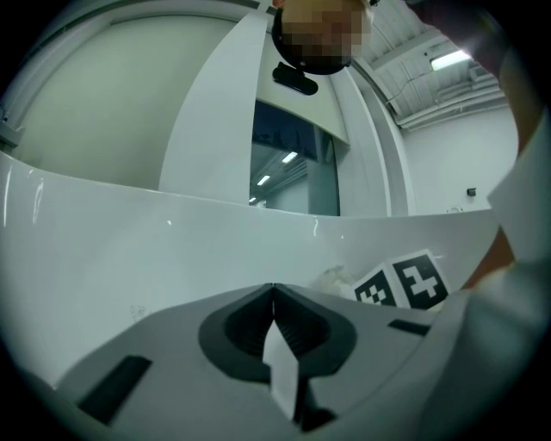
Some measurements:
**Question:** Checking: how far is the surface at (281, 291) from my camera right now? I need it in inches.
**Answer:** 3.6 inches

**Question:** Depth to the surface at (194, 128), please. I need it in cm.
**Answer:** 25.1 centimetres

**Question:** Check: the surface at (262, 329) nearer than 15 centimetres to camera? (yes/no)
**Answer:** yes

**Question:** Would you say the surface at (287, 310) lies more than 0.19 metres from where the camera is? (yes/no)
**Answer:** no

